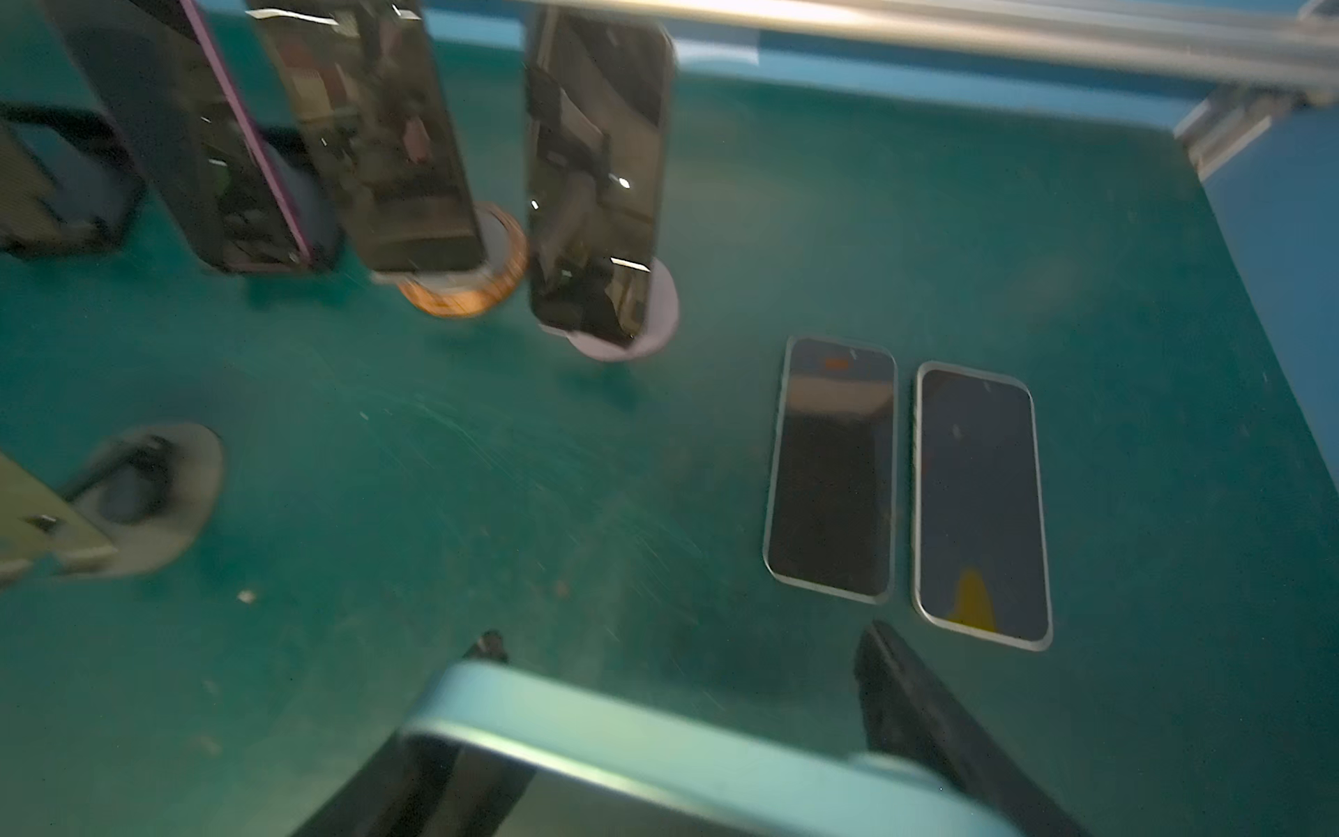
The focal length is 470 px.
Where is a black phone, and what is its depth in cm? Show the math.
Position in the image: (830, 501)
Edges: (824, 591), (850, 343)
Size in the image = sqrt((850 - 824)^2 + (591 - 343)^2) = 249 px
Physical size: about 15.0 cm
Depth = focal length * physical size / size in the image = 470 * 15.0 / 249 = 28.3 cm
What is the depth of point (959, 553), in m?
0.269
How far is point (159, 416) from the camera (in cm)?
29.0
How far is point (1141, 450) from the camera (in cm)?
29.8
